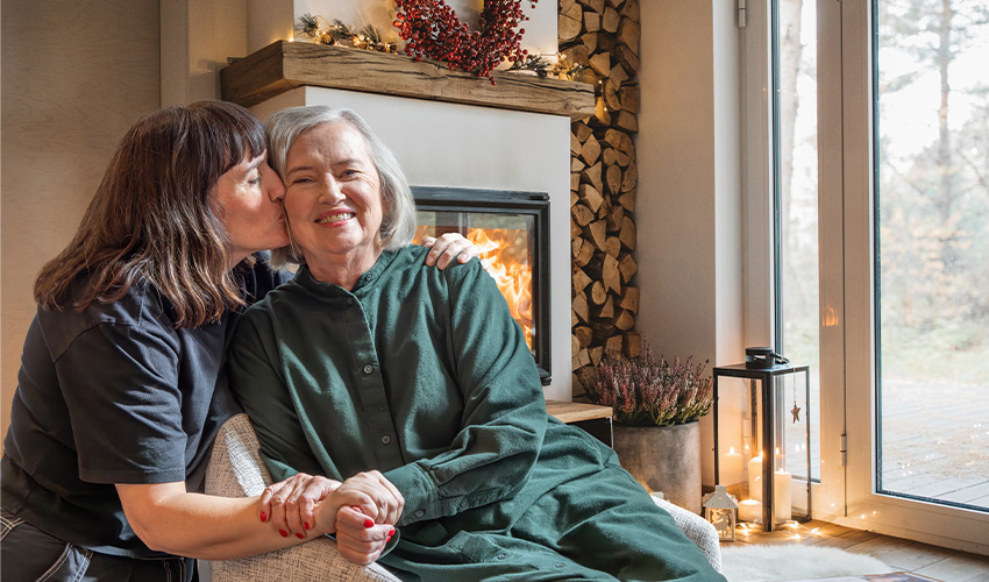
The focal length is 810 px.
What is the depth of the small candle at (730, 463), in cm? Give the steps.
Edge pixels: (731, 446), (731, 484)
Actual span ≈ 15.4 cm
Span in the image = 484 - 446 = 38 px
Depth = focal length * actual span / span in the image = 810 * 15.4 / 38 = 328.3 cm
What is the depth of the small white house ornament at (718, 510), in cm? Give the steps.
Edge pixels: (724, 486), (719, 540)
Actual span ≈ 20.8 cm
Span in the image = sqrt((724 - 719)^2 + (540 - 486)^2) = 54 px
Depth = focal length * actual span / span in the image = 810 * 20.8 / 54 = 312.0 cm
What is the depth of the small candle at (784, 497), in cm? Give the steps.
Edge pixels: (783, 470), (782, 523)
Actual span ≈ 21.0 cm
Span in the image = sqrt((783 - 782)^2 + (523 - 470)^2) = 53 px
Depth = focal length * actual span / span in the image = 810 * 21.0 / 53 = 320.9 cm
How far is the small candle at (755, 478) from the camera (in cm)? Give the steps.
Edge pixels: (755, 456), (755, 500)
Actual span ≈ 17.3 cm
Span in the image = 500 - 456 = 44 px
Depth = focal length * actual span / span in the image = 810 * 17.3 / 44 = 318.5 cm
